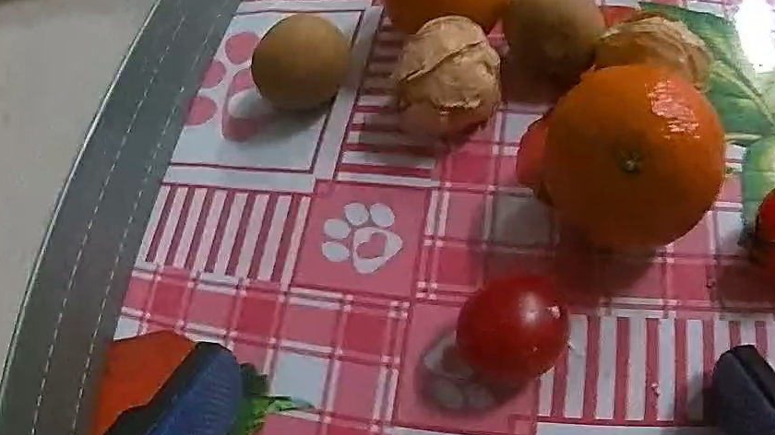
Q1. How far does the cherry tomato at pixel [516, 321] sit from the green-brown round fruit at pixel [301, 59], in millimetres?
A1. I'd say 85 mm.

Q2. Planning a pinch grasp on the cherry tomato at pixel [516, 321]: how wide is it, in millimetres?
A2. Maybe 21 mm.

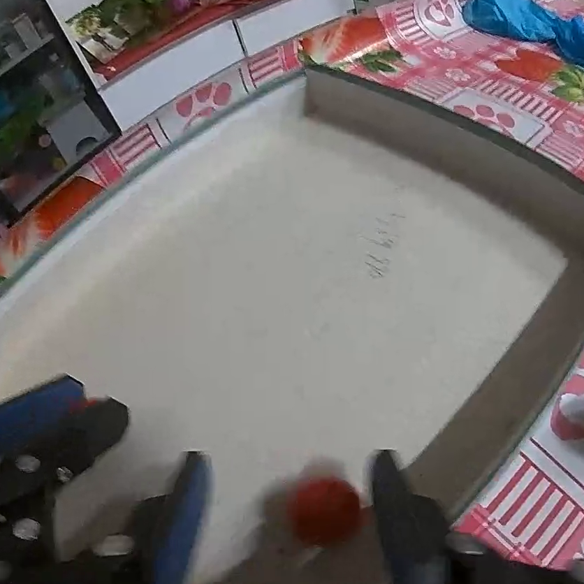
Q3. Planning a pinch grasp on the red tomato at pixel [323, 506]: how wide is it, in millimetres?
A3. Maybe 24 mm.

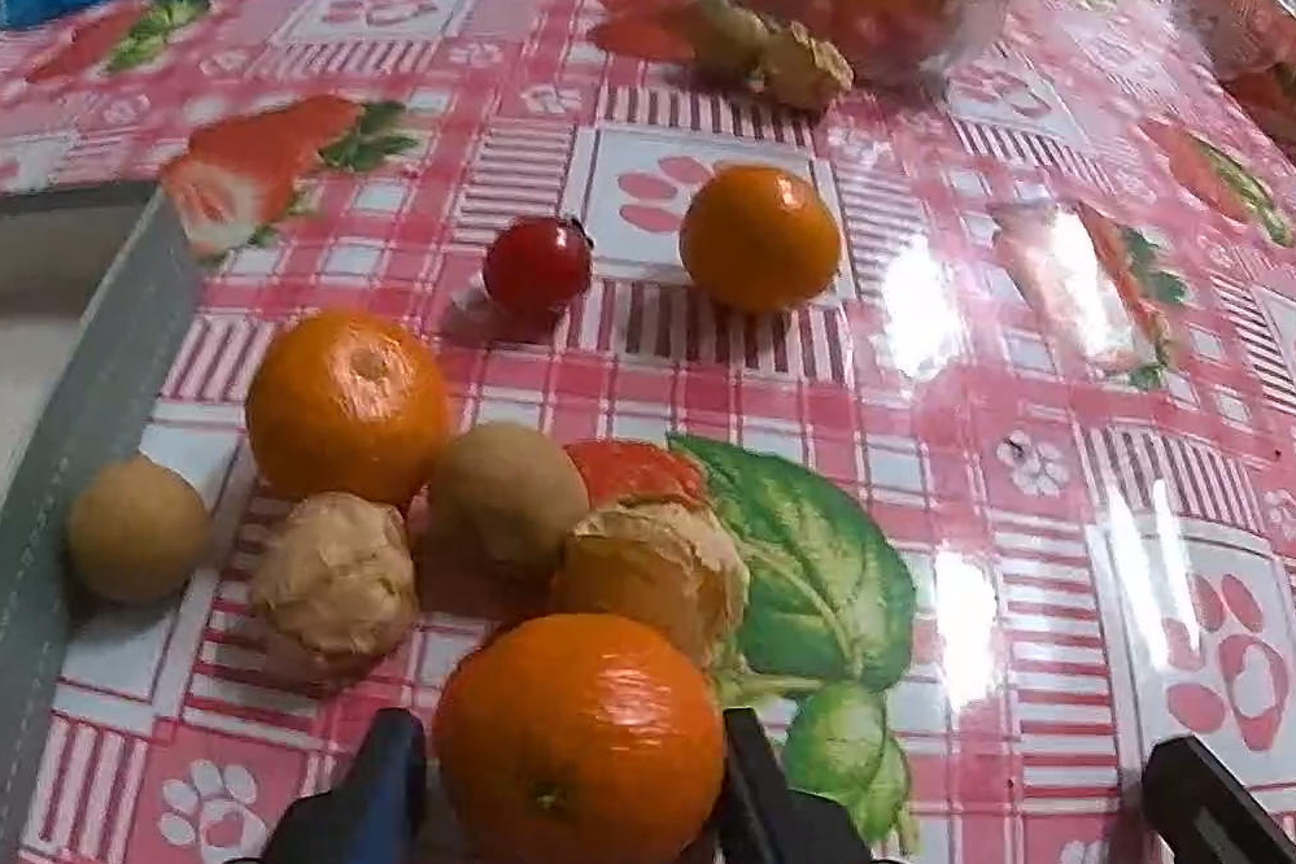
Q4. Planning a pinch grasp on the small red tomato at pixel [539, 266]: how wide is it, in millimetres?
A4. Maybe 23 mm.

